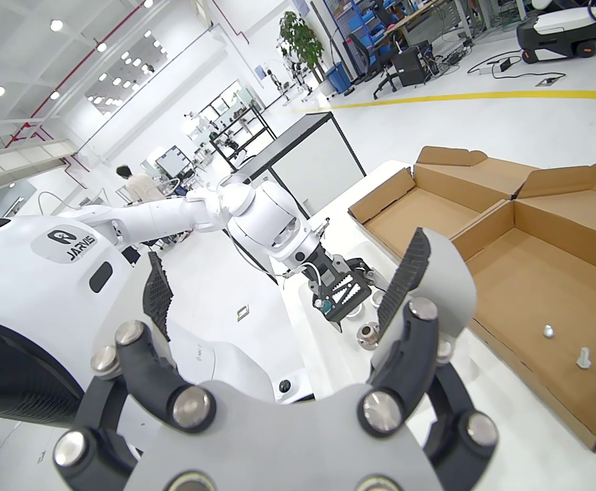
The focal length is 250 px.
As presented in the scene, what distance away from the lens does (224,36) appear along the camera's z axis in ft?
16.190

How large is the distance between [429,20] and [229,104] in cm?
402.4

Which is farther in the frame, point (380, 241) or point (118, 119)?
point (118, 119)

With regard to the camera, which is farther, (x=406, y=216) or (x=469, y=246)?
(x=406, y=216)

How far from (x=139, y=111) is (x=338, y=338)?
6675 mm

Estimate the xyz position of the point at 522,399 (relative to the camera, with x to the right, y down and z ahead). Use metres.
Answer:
(0.290, 0.200, 0.315)

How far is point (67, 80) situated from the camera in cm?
461.4

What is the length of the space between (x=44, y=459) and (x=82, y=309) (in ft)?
11.028

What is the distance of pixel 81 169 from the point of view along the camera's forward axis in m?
5.430

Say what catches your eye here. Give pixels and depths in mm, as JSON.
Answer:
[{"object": "hub", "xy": [368, 334], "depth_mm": 503}]

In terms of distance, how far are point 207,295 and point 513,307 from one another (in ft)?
8.698

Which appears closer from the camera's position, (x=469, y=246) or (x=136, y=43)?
(x=469, y=246)

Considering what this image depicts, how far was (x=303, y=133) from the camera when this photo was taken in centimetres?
107.5

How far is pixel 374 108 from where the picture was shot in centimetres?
366.9

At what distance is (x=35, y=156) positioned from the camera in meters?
4.647

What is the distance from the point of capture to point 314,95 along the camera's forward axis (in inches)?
198.74

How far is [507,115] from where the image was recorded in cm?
183.9

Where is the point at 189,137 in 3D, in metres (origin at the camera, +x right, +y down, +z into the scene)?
(-2.511, -2.445, 5.550)
